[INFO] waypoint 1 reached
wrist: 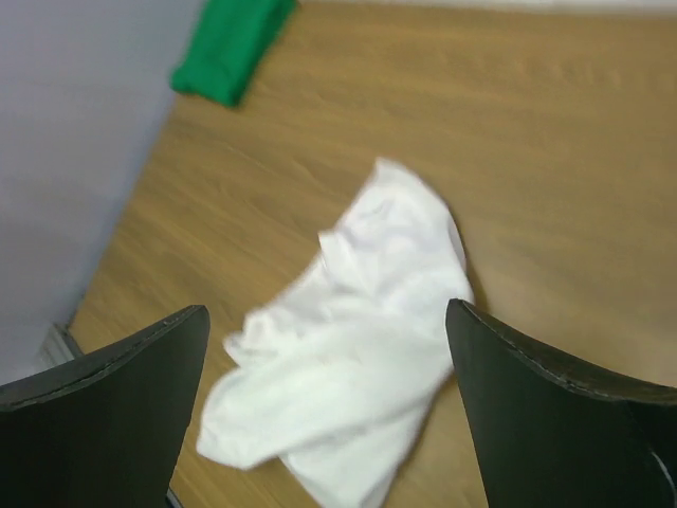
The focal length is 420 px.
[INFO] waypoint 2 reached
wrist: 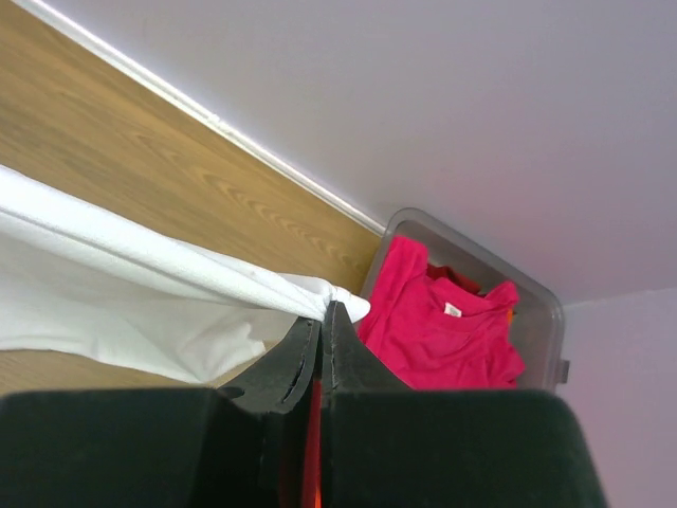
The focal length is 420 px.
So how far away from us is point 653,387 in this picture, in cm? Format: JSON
{"estimate_cm": 45.3}
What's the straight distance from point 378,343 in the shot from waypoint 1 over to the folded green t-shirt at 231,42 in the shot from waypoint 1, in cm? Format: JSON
{"estimate_cm": 60.0}
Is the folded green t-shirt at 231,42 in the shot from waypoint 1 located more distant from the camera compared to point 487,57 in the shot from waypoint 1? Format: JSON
{"estimate": true}
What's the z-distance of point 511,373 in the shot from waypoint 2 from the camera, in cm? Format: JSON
{"estimate_cm": 58.7}
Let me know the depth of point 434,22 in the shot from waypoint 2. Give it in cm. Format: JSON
{"estimate_cm": 34.1}
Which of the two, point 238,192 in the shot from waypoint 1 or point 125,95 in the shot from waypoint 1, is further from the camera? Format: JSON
{"estimate": "point 125,95 in the shot from waypoint 1"}
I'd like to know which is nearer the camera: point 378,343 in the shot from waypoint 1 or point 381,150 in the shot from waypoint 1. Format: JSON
{"estimate": "point 378,343 in the shot from waypoint 1"}
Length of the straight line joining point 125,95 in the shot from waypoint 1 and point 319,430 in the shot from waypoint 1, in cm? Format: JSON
{"estimate_cm": 67.3}
